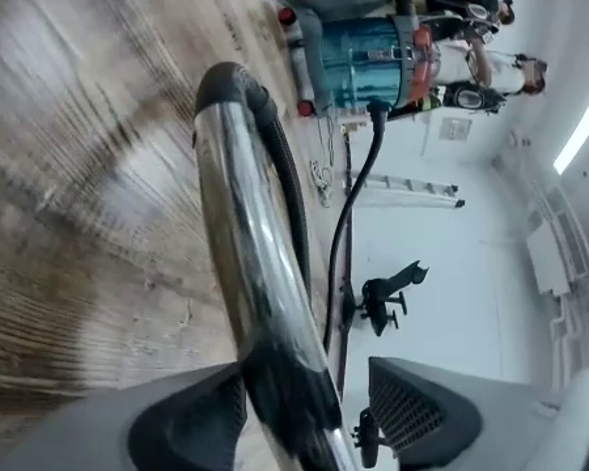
- The point at 140,258 is how far from the camera? Roughly is fine. Don't use digits.
- one hundred thirty-six millimetres
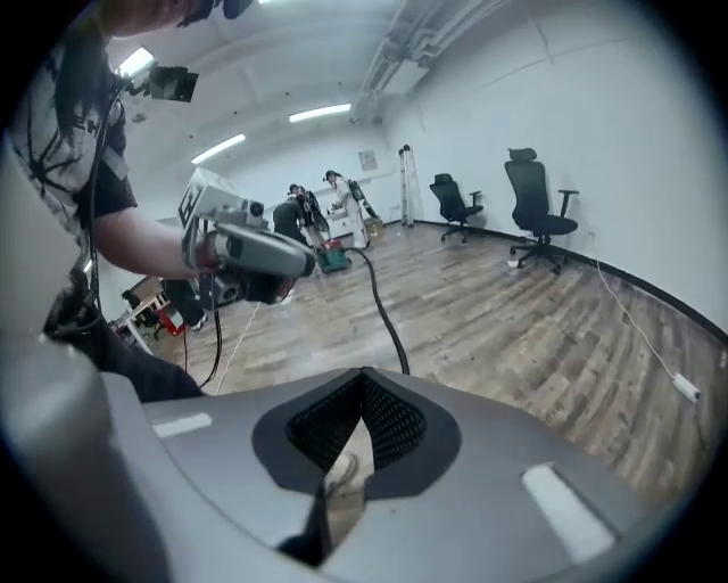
- The point at 239,276 is how far from the camera? Roughly is fine. Don't use digits.
- one hundred sixty millimetres
